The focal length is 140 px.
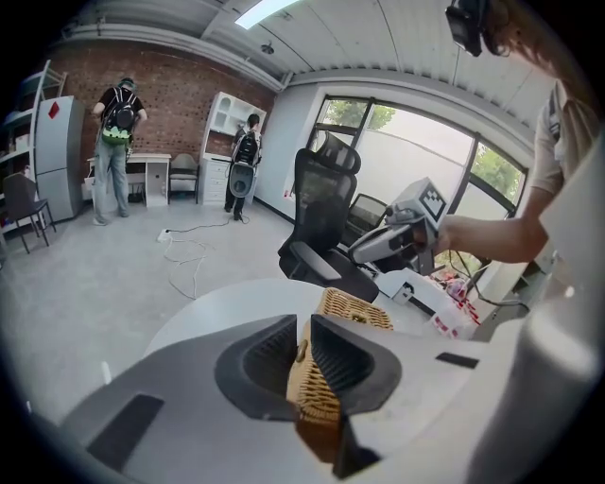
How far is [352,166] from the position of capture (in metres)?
0.84

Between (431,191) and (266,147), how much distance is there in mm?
3399

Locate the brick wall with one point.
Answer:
(175, 106)

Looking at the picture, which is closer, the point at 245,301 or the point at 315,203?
the point at 245,301

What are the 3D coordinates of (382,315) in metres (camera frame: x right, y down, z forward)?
(0.144, 0.133, 0.225)

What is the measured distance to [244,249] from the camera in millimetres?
1561

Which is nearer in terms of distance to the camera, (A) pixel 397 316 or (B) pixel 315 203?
(B) pixel 315 203

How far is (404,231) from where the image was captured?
0.19m

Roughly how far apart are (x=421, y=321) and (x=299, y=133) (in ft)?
11.54

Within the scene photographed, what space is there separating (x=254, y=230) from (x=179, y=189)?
1.78 m

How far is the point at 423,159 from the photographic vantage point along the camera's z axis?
4.875 ft

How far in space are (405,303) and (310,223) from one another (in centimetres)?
181.3

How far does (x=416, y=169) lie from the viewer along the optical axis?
157.9cm

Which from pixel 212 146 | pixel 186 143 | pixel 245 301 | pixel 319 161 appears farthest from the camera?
pixel 212 146

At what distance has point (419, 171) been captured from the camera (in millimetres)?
1561

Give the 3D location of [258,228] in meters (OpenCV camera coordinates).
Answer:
(-0.691, -0.223, 2.104)

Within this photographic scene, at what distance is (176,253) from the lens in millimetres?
1072

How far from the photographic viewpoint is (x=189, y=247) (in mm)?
1218
